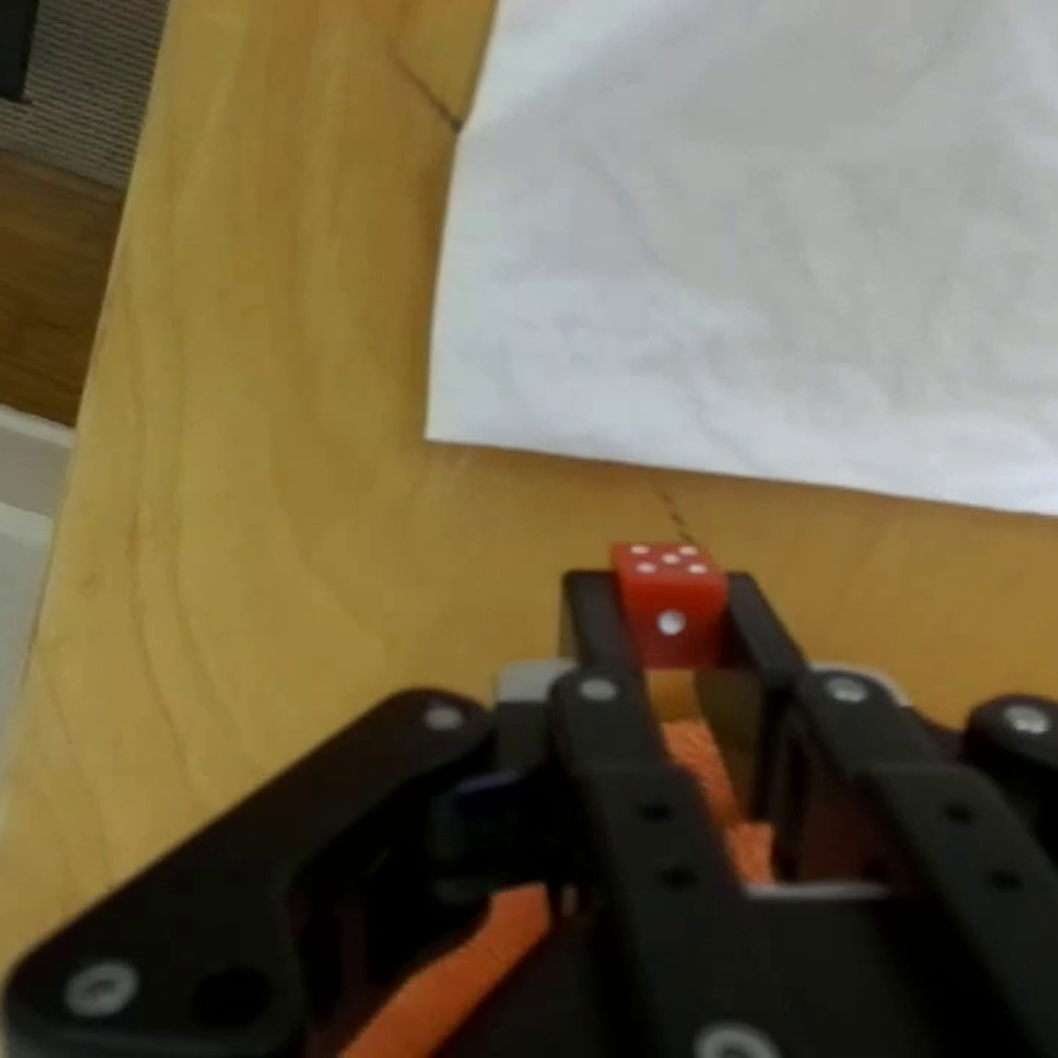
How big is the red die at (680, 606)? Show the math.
Real size ≈ 1.5 cm
Opposite edges: (622, 606), (725, 606)
Size in the image = 725 - 622 = 103 px
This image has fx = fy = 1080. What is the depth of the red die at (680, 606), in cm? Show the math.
Depth = focal length · real size / size in the image = 1080 · 1.5 / 103 = 15.7 cm
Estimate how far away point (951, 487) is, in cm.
19.2
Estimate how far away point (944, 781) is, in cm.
10.3
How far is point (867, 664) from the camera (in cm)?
20.9
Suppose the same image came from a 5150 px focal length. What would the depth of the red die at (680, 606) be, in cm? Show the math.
Depth = focal length · real size / size in the image = 5150 · 1.5 / 103 = 75.0 cm
